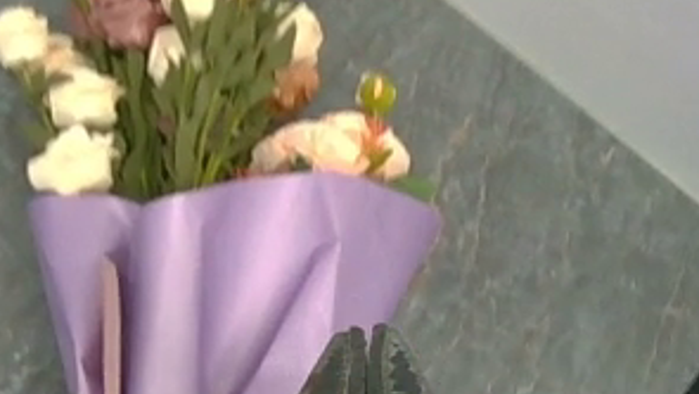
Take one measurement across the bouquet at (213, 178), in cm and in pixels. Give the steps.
True size: about 24.5 cm
Edge pixels: (30, 221), (395, 137)
Size in pixels = sqrt((395 - 30)^2 + (221 - 137)^2) = 375 px
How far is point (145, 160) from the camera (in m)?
0.562
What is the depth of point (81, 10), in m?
0.614
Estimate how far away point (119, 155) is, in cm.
54.4
